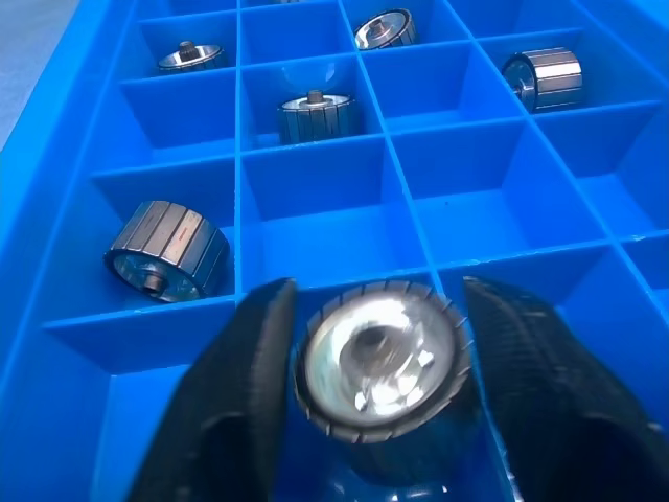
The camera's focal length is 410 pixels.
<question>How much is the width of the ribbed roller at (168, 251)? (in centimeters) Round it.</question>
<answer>3 cm</answer>
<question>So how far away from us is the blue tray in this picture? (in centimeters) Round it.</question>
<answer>16 cm</answer>
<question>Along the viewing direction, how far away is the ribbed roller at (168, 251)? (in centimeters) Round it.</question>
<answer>12 cm</answer>
